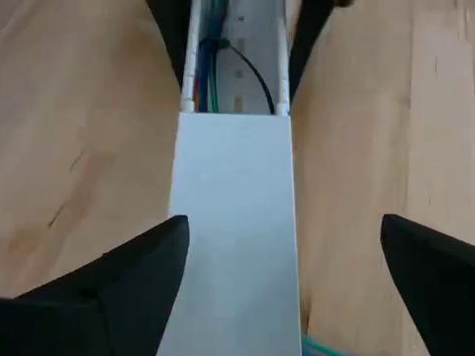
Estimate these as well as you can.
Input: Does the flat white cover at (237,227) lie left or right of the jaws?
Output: left
